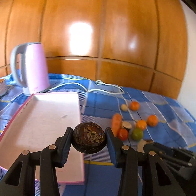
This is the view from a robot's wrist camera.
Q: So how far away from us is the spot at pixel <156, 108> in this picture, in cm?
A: 39.6cm.
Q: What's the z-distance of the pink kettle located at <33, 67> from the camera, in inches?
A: 11.9in.
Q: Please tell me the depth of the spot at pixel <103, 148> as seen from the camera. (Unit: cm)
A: 18.0cm.
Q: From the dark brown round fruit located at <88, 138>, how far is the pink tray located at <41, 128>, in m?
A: 0.172m.
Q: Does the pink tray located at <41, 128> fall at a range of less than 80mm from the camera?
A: No.
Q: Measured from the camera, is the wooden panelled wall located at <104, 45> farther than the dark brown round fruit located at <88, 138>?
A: Yes.
